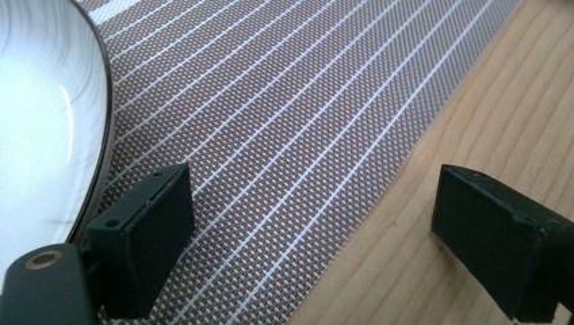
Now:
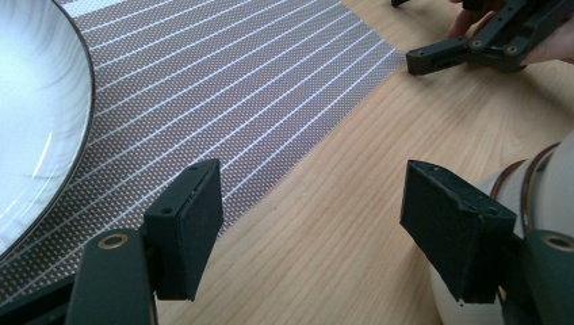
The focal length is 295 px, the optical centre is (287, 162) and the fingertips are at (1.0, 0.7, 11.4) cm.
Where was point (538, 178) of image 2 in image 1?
out of view
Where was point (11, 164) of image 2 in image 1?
[31, 210]
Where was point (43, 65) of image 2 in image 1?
[63, 84]
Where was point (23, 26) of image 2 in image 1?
[43, 38]
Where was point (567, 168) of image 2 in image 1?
out of view
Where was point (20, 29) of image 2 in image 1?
[41, 42]
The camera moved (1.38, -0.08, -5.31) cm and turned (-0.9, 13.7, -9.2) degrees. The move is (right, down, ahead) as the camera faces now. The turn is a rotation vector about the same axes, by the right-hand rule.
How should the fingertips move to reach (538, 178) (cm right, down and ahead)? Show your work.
Match in image 1: out of view, so can't triangulate
Estimated depth ≈ 10.3 cm
Right of the camera = (x − centre x) × depth ÷ focal length = (538 − 287) × 10.3 ÷ 295 = 8.8 cm
Down from the camera = (y − centre y) × depth ÷ focal length = (178 − 162) × 10.3 ÷ 295 = 0.6 cm
Offset = (right, down, depth) − fingertips = (8.8, 0.6, 10.3) − (1.0, 0.7, 11.4) = (7.8, -0.1, -1.1) cm
Between the fingers? no
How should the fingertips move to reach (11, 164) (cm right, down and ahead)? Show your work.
Match in image 1: (31, 210)
Lens distortion: small
Corrected for the turn = (31, 210) rotated by (0.9, -13.7, 9.2) degrees = (-134, 158)
Parallax in x = -134 − 11 = -145 px
Pixels from centre = -134 − 287 = -421 px
Depth = (focal length × move right − pixels from centre × move ahead) ÷ parallax = (295 × 1.38 − (-421) × (-5.31)) ÷ (-145) = (407.1 − 2235.51) ÷ (-145) = -1828.41 ÷ (-145) = 12.6 cm
Right of the camera = (x − centre x) × depth ÷ focal length = (11 − 287) × 12.6 ÷ 295 = -11.8 cm
Down from the camera = (y − centre y) × depth ÷ focal length = (164 − 162) × 12.6 ÷ 295 = 0.1 cm
Offset = (right, down, depth) − fingertips = (-11.8, 0.1, 12.6) − (1.0, 0.7, 11.4) = (-12.8, -0.6, 1.2) cm
Between the fingers? no
